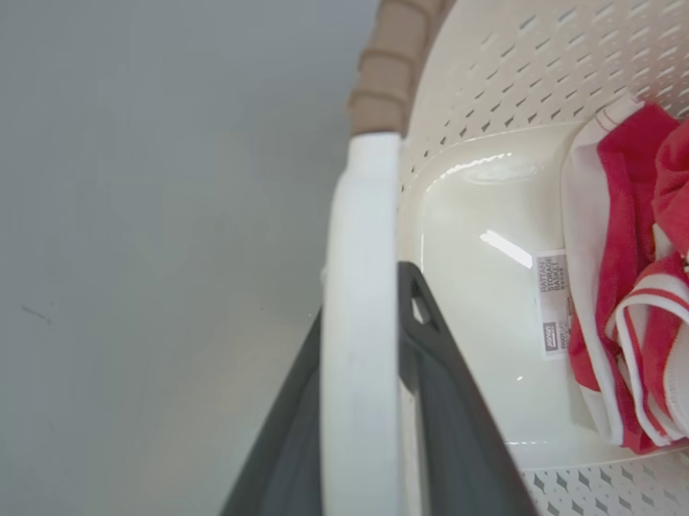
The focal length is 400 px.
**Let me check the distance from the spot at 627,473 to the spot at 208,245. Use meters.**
~0.243 m.

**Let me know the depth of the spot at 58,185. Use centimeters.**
~22.6 cm.

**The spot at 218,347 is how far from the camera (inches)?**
~8.5 in.

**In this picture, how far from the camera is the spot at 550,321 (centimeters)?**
~19.0 cm.

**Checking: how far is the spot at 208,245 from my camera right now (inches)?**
~8.5 in.

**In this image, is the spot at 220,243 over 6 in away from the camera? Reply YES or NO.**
YES.

